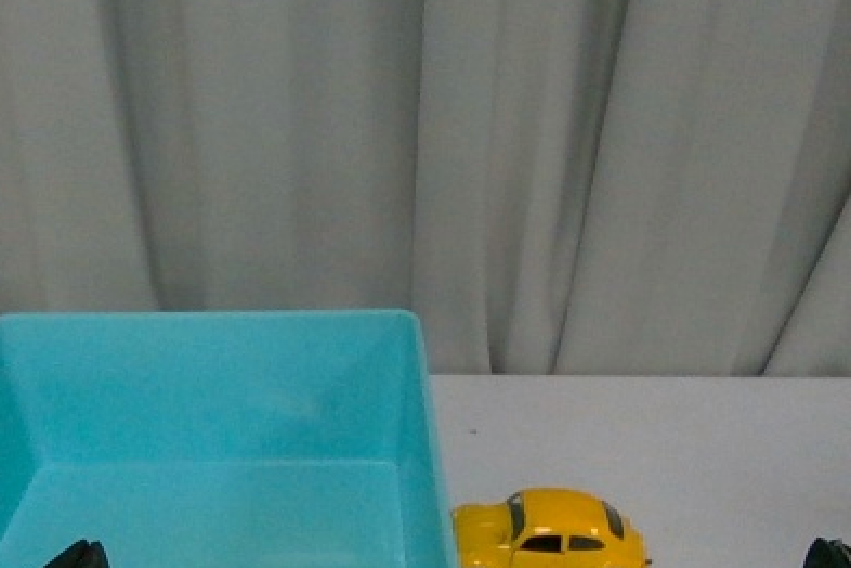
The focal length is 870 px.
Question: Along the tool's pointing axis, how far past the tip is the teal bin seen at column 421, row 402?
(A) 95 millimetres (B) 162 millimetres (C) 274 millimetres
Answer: (C) 274 millimetres

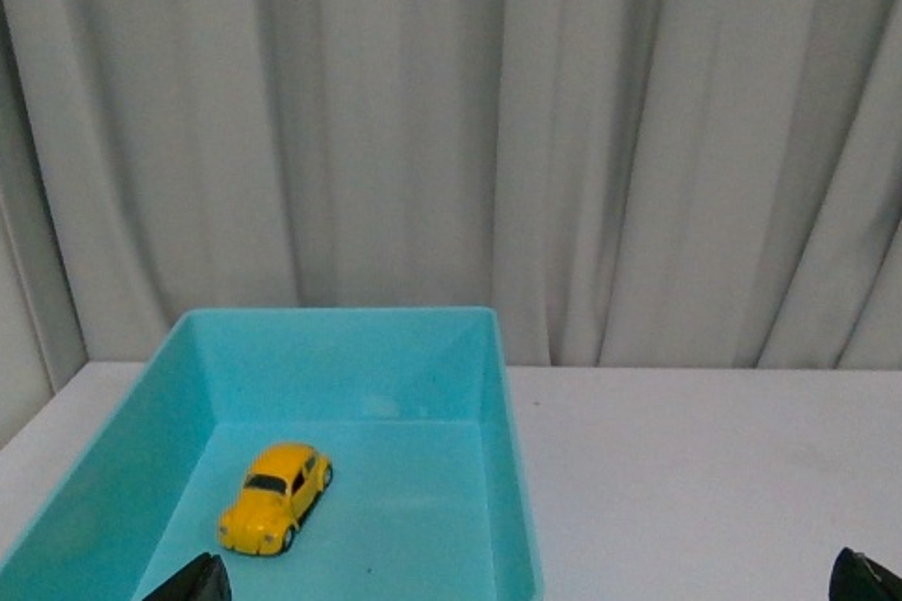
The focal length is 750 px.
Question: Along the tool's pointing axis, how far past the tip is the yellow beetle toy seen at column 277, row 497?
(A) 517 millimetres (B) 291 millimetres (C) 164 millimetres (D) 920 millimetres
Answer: (B) 291 millimetres

